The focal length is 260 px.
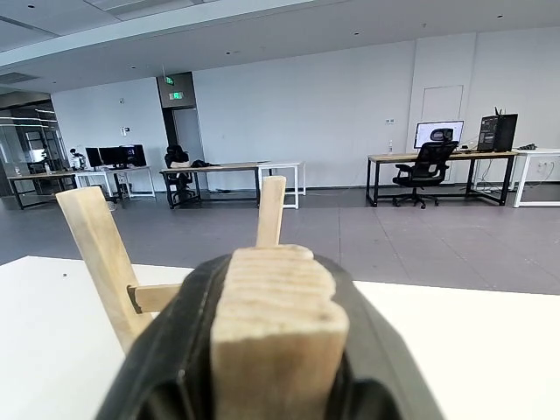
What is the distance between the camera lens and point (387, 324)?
0.072 m

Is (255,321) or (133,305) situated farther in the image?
(133,305)

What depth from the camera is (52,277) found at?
1.679ft

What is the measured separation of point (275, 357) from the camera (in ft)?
0.188

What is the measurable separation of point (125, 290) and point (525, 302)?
468 mm

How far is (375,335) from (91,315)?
458mm

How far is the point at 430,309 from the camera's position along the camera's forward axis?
1.161ft

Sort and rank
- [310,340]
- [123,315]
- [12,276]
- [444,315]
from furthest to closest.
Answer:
1. [12,276]
2. [444,315]
3. [123,315]
4. [310,340]

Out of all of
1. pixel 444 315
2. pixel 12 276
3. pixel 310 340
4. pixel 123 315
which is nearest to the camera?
pixel 310 340

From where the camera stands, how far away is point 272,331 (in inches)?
2.23

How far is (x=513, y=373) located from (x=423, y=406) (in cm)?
30.9

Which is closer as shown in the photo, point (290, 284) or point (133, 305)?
point (290, 284)

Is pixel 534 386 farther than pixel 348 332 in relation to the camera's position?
Yes

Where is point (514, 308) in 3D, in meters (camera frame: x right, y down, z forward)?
(0.308, 0.100, 0.341)

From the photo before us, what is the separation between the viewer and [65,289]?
0.471 m

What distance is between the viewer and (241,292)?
2.64 inches

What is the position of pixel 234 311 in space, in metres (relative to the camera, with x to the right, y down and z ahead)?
(-0.010, 0.019, 0.062)

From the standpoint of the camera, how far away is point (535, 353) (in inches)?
10.99

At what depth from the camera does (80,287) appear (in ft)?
1.549

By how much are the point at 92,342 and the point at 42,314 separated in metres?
0.138

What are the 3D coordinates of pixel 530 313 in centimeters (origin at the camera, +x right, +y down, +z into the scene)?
(31.9, 10.4, 33.0)

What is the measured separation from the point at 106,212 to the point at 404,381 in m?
0.202

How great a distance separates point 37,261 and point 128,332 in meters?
0.578
